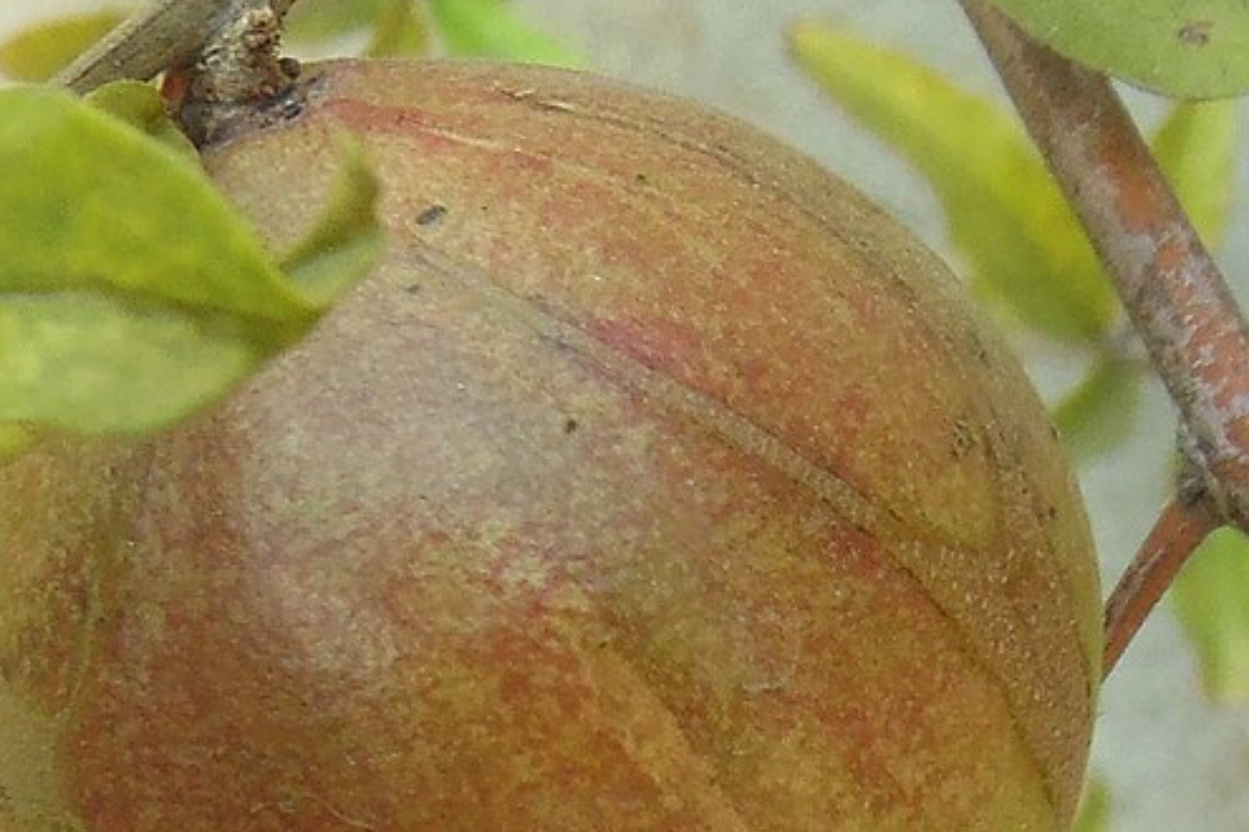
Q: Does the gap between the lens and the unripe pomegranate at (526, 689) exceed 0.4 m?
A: No
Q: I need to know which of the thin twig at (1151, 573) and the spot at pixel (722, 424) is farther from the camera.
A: The thin twig at (1151, 573)
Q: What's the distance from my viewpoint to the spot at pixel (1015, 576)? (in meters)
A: 0.182 m
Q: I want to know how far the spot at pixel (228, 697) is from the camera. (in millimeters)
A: 165 mm
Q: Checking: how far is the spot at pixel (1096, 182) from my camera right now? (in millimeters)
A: 205 mm
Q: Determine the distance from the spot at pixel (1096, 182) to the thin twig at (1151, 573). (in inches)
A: 1.1 in
